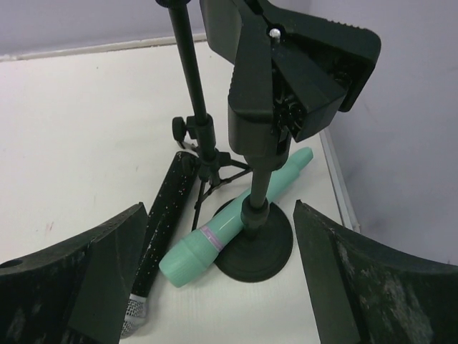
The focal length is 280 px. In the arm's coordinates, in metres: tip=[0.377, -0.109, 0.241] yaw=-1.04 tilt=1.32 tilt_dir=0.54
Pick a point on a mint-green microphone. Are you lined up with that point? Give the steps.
Mint-green microphone: at (215, 233)
Where the gripper would land if lowered straight down: (229, 265)
Error right in the picture ≈ -0.015 m
Error up in the picture ≈ 0.030 m
Picture right, in the arm's axes = (cos(yaw), sin(yaw)) = (cos(-1.04), sin(-1.04)) = (0.506, -0.862)
Picture up, in the arm's axes = (-sin(yaw), cos(yaw)) = (0.862, 0.506)
Move = error right × picture right + error up × picture up = -0.015 × (0.506, -0.862) + 0.030 × (0.862, 0.506) = (0.018, 0.028) m
Target = tip + move = (0.377, -0.109) + (0.018, 0.028) = (0.395, -0.081) m
Distance to move = √(0.018² + 0.028²) = 0.033 m
Lined up (within 0.02 m)? 0.033 ≥ 0.02, so no
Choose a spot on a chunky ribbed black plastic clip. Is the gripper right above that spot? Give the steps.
Chunky ribbed black plastic clip: at (300, 64)
Where the gripper would land if lowered straight down: (229, 265)
Error right in the picture ≈ 0.029 m
Error up in the picture ≈ 0.019 m
Picture right, in the arm's axes = (cos(yaw), sin(yaw)) = (cos(-1.04), sin(-1.04)) = (0.506, -0.862)
Picture up, in the arm's axes = (-sin(yaw), cos(yaw)) = (0.862, 0.506)
Move = error right × picture right + error up × picture up = 0.029 × (0.506, -0.862) + 0.019 × (0.862, 0.506) = (0.031, -0.015) m
Target = tip + move = (0.377, -0.109) + (0.031, -0.015) = (0.408, -0.124) m
Distance to move = √(0.031² + (-0.015)²) = 0.034 m
Lined up (within 0.02 m)? 0.034 ≥ 0.02, so no
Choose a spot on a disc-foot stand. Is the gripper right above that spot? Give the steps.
Disc-foot stand: at (257, 250)
Where the gripper would land if lowered straight down: (229, 265)
Error right in the picture ≈ 0.034 m
Error up in the picture ≈ 0.017 m
Picture right, in the arm's axes = (cos(yaw), sin(yaw)) = (cos(-1.04), sin(-1.04)) = (0.506, -0.862)
Picture up, in the arm's axes = (-sin(yaw), cos(yaw)) = (0.862, 0.506)
Move = error right × picture right + error up × picture up = 0.034 × (0.506, -0.862) + 0.017 × (0.862, 0.506) = (0.032, -0.021) m
Target = tip + move = (0.377, -0.109) + (0.032, -0.021) = (0.409, -0.130) m
Distance to move = √(0.032² + (-0.021)²) = 0.038 m
Lined up (within 0.02 m)? 0.038 ≥ 0.02, so no
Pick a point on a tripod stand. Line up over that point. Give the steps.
Tripod stand: at (197, 115)
Where the gripper would land if lowered straight down: (229, 265)
Error right in the picture ≈ -0.022 m
Error up in the picture ≈ 0.097 m
Picture right, in the arm's axes = (cos(yaw), sin(yaw)) = (cos(-1.04), sin(-1.04)) = (0.506, -0.862)
Picture up, in the arm's axes = (-sin(yaw), cos(yaw)) = (0.862, 0.506)
Move = error right × picture right + error up × picture up = -0.022 × (0.506, -0.862) + 0.097 × (0.862, 0.506) = (0.072, 0.068) m
Target = tip + move = (0.377, -0.109) + (0.072, 0.068) = (0.449, -0.041) m
Distance to move = √(0.072² + 0.068²) = 0.099 m
Lined up to begin with (within 0.02 m)? 0.099 ≥ 0.02, so no
